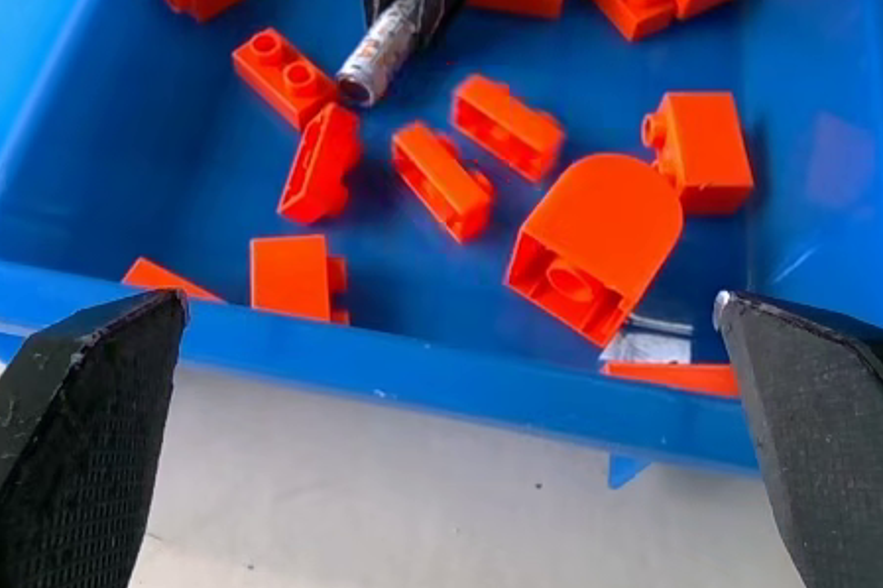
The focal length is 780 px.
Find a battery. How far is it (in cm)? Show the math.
Location: (386, 48)
Edges: (366, 33), (405, 60)
Span in the image = sqrt((405 - 366)**2 + (60 - 33)**2) = 47 px
True span ~ 1.3 cm
Distance = focal length * true span / span in the image = 780 * 1.3 / 47 = 21.6 cm
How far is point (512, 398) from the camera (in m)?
0.132
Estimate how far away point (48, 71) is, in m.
0.223
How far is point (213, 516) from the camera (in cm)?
17.6
